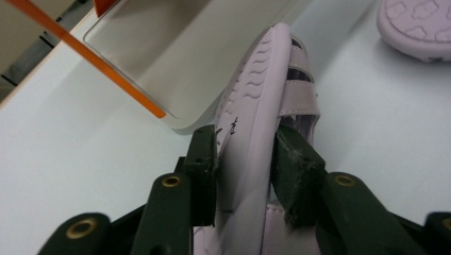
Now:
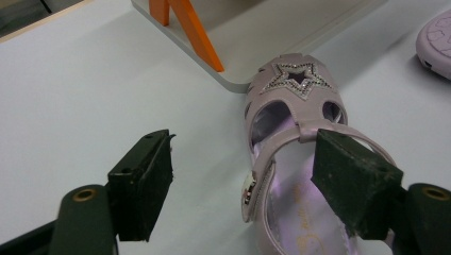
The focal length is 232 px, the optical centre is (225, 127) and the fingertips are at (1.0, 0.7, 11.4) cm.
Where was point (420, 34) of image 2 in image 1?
[379, 11]
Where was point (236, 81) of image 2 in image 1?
[181, 125]
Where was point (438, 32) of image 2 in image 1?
[399, 5]
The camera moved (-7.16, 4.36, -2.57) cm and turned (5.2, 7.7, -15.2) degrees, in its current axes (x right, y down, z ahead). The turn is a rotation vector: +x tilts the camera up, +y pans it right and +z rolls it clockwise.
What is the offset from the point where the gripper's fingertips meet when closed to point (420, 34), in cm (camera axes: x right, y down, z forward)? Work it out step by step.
In image 1: (379, 11)
Lens distortion: small
Without the rotation = (379, 11) rotated by (-5.2, -7.7, 15.2) degrees = (353, 79)
Shift in x = 353 − 420 = -67 px
Pixels from centre = 353 − 225 = 128 px
Depth = (focal length × move right − pixels from centre × move ahead) ÷ shift = (232 × (-7.16) − 128 × (-2.57)) ÷ (-67) = (-1661.12 − (-328.96)) ÷ (-67) = -1332.16 ÷ (-67) = 19.9 cm
Right of the camera ≈ 16.9 cm
Down from the camera ≈ -8.1 cm
Offset = (right, down, depth) − fingertips = (16.9, -8.1, 19.9) − (1.0, 0.7, 11.4) = (15.9, -8.8, 8.5) cm
Would the fingertips close on that exact spot? no
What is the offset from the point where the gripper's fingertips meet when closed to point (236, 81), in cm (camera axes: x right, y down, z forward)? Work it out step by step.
In image 1: (181, 125)
Lens distortion: small
Without the rotation = (181, 125) rotated by (-5.2, -7.7, 15.2) degrees = (147, 130)
Shift in x = 147 − 236 = -89 px
Pixels from centre = 147 − 225 = -78 px
Depth = (focal length × move right − pixels from centre × move ahead) ÷ shift = (232 × (-7.16) − (-78) × (-2.57)) ÷ (-89) = (-1661.12 − 200.46) ÷ (-89) = -1861.58 ÷ (-89) = 20.9 cm
Right of the camera = (x − centre x) × depth ÷ focal length = (236 − 225) × 20.9 ÷ 232 = 1.0 cm
Down from the camera = (y − centre y) × depth ÷ focal length = (81 − 127) × 20.9 ÷ 232 = -4.1 cm
Offset = (right, down, depth) − fingertips = (1.0, -4.1, 20.9) − (1.0, 0.7, 11.4) = (0.0, -4.8, 9.5) cm
Would the fingertips close on that exact spot? no
